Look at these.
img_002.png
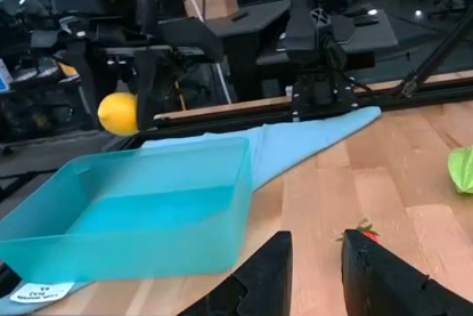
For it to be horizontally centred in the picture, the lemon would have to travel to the right.
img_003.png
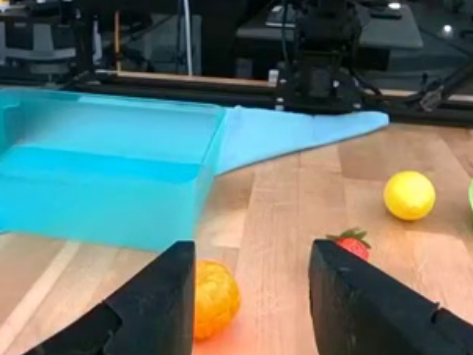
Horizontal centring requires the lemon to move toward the left.
